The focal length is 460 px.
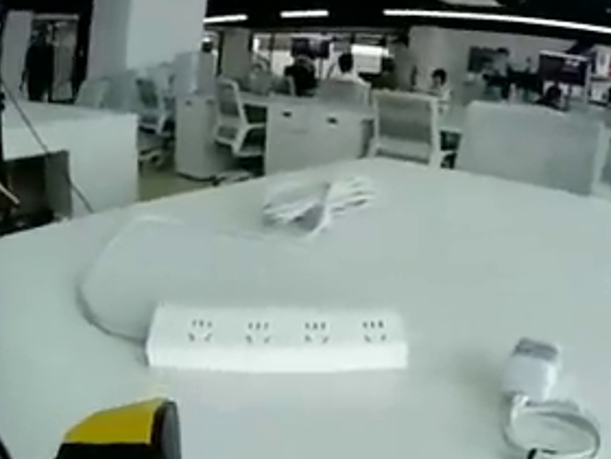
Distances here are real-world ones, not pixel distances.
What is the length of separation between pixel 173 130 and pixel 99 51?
1448 mm

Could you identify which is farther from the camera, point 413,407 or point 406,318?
point 406,318

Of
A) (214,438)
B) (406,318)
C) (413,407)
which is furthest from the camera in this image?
(406,318)

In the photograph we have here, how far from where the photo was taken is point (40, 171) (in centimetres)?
193.2

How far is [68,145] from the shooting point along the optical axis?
1.962 meters

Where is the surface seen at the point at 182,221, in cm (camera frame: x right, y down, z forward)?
(-18.7, -1.0, 68.1)

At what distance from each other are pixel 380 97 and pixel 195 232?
2399 mm

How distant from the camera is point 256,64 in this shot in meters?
5.191

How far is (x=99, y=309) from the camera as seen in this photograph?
41.7 cm

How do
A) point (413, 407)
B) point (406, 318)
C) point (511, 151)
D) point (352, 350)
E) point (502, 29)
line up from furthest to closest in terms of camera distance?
1. point (502, 29)
2. point (511, 151)
3. point (406, 318)
4. point (352, 350)
5. point (413, 407)

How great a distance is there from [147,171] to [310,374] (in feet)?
13.882

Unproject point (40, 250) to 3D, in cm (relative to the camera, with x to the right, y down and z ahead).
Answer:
(-35.7, 3.1, 54.3)

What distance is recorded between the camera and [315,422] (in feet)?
0.949

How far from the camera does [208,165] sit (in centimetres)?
400.5

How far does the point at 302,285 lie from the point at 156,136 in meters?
4.268

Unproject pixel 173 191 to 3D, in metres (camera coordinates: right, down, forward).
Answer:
(-1.080, -0.295, 3.641)

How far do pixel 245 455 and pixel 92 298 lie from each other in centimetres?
26.2

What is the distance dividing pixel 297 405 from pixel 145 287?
0.239 m

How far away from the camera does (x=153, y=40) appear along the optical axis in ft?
14.273

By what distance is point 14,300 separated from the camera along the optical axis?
41.2 cm

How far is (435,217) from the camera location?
75.9cm

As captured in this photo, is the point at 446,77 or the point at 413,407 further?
the point at 446,77

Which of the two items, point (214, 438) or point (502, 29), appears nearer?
point (214, 438)
